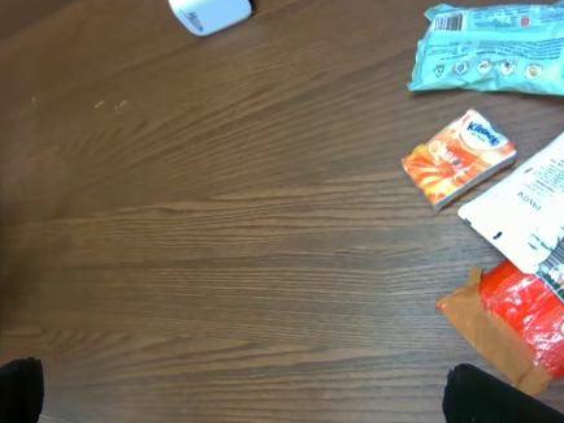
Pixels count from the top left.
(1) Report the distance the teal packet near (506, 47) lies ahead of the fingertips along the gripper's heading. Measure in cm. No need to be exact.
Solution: Around 30 centimeters.
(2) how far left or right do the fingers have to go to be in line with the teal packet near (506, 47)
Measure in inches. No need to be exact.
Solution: Right: 8 inches.
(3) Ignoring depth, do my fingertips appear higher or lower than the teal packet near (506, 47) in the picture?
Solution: Lower.
